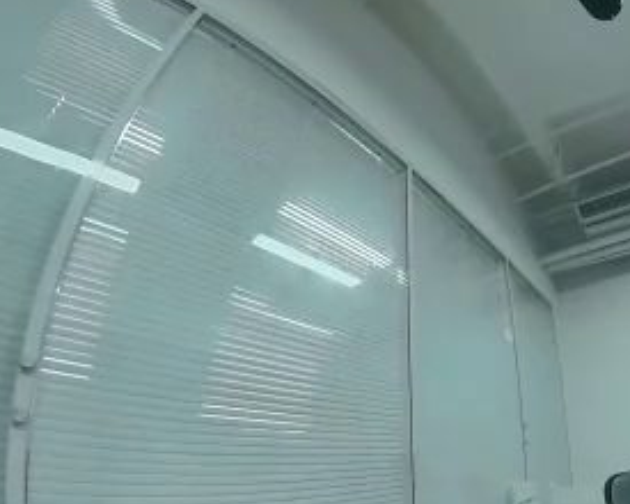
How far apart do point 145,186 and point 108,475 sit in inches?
25.45

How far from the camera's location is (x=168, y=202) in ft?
3.027

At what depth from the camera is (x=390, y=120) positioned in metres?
1.756

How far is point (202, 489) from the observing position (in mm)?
661

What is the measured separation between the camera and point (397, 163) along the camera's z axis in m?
1.691

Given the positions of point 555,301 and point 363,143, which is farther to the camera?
point 555,301

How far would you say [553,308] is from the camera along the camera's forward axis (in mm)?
2676

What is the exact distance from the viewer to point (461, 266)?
1.742 meters

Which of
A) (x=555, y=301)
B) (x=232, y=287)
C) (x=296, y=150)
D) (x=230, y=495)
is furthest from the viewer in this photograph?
(x=555, y=301)

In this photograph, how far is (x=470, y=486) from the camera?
1113 millimetres

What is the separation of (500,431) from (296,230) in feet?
4.560

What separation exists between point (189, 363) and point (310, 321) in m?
0.375

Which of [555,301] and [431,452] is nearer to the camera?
[431,452]

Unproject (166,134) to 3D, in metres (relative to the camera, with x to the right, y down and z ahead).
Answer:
(-0.401, -0.326, 0.992)

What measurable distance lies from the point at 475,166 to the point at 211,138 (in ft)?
6.155

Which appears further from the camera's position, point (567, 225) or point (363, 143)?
point (567, 225)

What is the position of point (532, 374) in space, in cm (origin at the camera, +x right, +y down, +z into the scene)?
(145.1, 76.2, 191.4)

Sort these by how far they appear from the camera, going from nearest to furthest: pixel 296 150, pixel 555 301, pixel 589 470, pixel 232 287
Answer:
pixel 232 287, pixel 296 150, pixel 589 470, pixel 555 301

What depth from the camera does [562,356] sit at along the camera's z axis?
247.7 centimetres

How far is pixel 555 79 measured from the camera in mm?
2054

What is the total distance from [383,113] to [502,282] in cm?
126.9

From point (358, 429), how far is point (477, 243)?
1.463 meters

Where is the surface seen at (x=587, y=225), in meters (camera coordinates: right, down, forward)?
(2.169, -0.380, 2.373)
